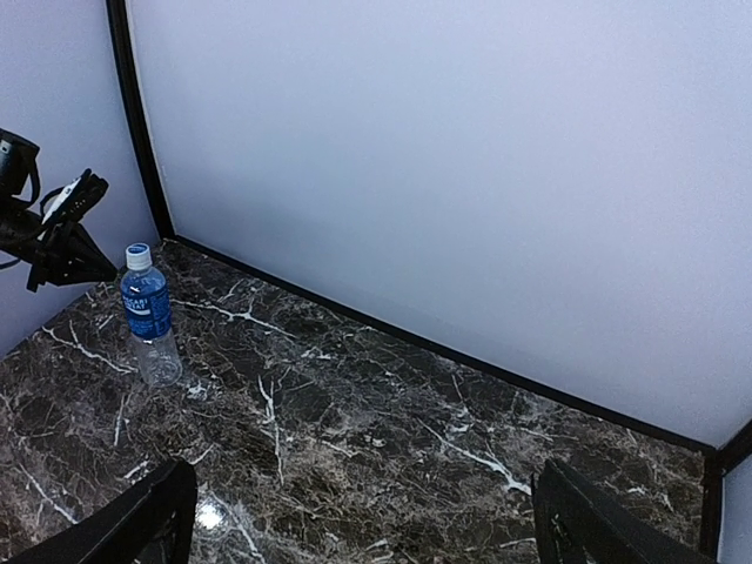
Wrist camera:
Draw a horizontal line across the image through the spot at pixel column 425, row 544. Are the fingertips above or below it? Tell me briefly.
In the image, the fingertips are above the spot at pixel column 425, row 544.
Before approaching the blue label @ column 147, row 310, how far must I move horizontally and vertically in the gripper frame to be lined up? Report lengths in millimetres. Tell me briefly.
Go 271 millimetres left and 137 millimetres down.
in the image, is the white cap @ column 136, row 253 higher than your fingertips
Yes.
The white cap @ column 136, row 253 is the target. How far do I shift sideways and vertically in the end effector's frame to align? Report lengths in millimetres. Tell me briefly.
It's 279 millimetres left and 68 millimetres down.
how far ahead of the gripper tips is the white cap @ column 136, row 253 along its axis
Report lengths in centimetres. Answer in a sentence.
The white cap @ column 136, row 253 lies ahead of the gripper tips, along the gripper axis, by 34.6 centimetres.
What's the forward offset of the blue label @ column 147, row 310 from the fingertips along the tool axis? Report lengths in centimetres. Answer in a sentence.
Ignoring sideways offset, the blue label @ column 147, row 310 is ahead of the fingertips along the tool axis by 32.7 centimetres.
